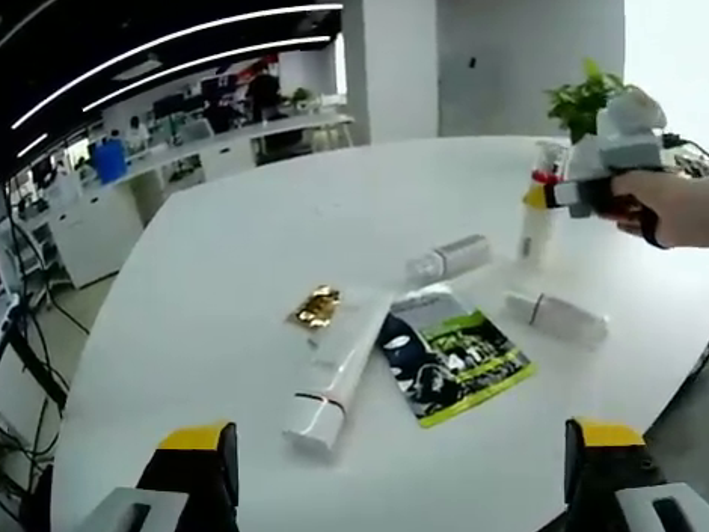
1. How far are the green packet at 459,356 and the round white table at 255,250 from each other? No need to be exact.
Approx. 0.37 metres
2. The green packet at 459,356 is how far from the camera? No need to be exact.
Approx. 0.27 metres
3. How much extra distance from the camera does the surface at 494,41 have compared with the surface at 497,146? No need to be exact.
Approx. 1.23 metres
4. For this image, determine the depth of the surface at 267,342. No need to be exact.
Approx. 0.33 metres
5. what is distance between the surface at 494,41 and the surface at 269,174
No need to be exact.
Approx. 2.80 metres
6. Measured from the camera, is the surface at 632,143 farther than the round white table at 255,250? Answer yes or no.
No
7. Figure out whether the surface at 278,121 or the surface at 293,107 is nearer the camera.
The surface at 278,121
